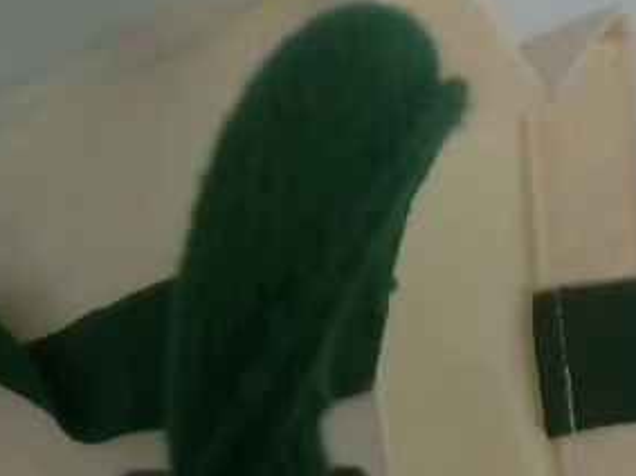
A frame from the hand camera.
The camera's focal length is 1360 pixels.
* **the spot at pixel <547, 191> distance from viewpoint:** 0.504 metres
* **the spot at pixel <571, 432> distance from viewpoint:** 0.489 metres
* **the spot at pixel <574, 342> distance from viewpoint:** 0.494 metres
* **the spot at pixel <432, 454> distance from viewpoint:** 0.462 metres
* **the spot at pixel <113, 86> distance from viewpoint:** 0.477 metres
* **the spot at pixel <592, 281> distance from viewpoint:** 0.502 metres
